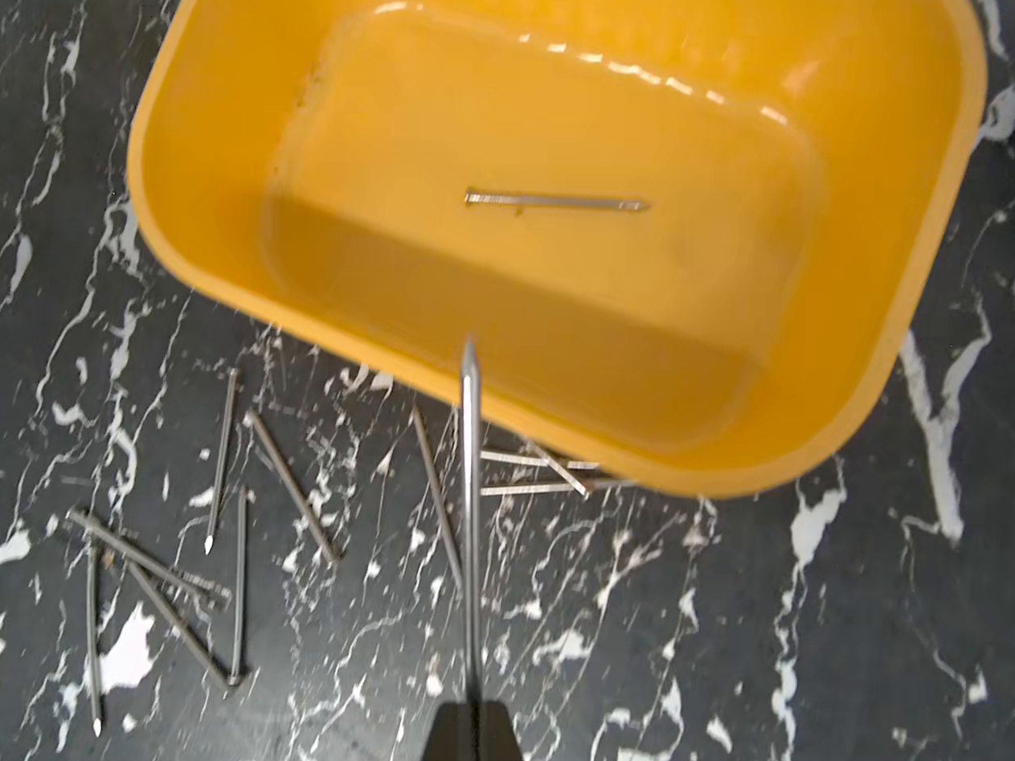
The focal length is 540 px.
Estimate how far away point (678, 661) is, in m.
0.202
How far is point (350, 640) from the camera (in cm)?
22.3
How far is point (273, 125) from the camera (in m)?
0.235
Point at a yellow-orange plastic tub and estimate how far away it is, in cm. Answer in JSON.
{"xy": [740, 78], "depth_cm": 20.7}
